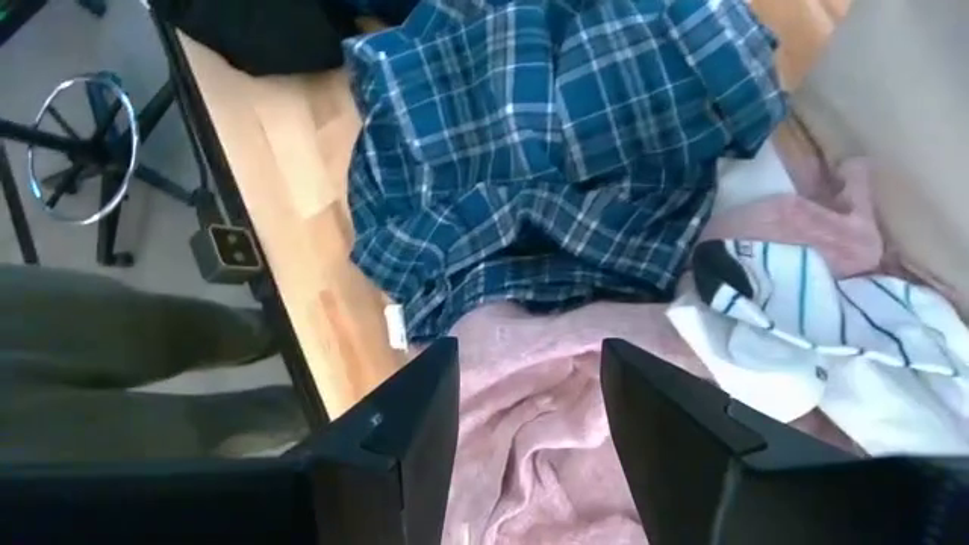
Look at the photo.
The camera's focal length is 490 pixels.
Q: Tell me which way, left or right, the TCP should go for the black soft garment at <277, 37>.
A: With the gripper as reference, the black soft garment at <277, 37> sits to the left.
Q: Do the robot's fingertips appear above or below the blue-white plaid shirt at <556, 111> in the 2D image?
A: The robot's fingertips appear below the blue-white plaid shirt at <556, 111> in the 2D image.
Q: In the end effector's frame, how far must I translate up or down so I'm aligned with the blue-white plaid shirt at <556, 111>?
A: The up/down move of the end effector in its own frame that lines it up with the blue-white plaid shirt at <556, 111> is 0.042 m up.
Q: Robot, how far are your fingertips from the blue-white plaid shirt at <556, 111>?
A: From the end effector fingertips to the blue-white plaid shirt it is 0.248 m.
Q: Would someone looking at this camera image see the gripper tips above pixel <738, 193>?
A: No.
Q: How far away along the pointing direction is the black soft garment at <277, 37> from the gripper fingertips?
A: The fingertips would draw level with the black soft garment at <277, 37> after a forward move of 0.380 m.
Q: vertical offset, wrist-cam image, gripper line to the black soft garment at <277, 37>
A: Relative to where the jaws point in the wrist view, the black soft garment at <277, 37> is 0.100 m up.
